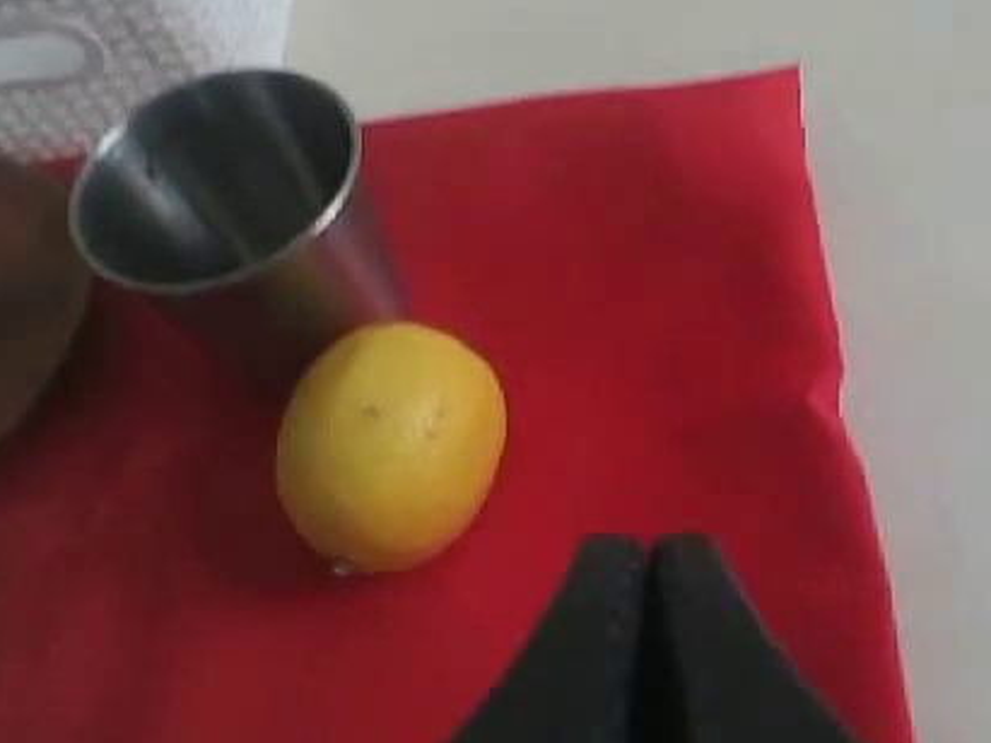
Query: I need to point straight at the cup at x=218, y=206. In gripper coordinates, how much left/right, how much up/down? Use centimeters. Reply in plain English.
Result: Move the gripper 12.5 cm left and 2.8 cm down.
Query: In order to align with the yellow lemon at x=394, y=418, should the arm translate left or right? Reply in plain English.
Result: It's left for the yellow lemon at x=394, y=418.
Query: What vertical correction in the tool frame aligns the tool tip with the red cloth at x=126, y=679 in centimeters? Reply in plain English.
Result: Estimate: 13.2 cm down.
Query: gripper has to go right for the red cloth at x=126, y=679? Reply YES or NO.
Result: NO
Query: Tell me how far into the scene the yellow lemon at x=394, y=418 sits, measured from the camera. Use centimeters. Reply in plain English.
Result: 28.9 cm or so.
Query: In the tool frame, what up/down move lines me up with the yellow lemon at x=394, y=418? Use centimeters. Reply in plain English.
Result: It's 5.6 cm down in the gripper's frame.
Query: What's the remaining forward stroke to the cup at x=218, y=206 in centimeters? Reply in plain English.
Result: Around 24.5 cm forward.
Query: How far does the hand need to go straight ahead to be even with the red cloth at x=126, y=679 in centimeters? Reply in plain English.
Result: About 16.0 cm, forward only.
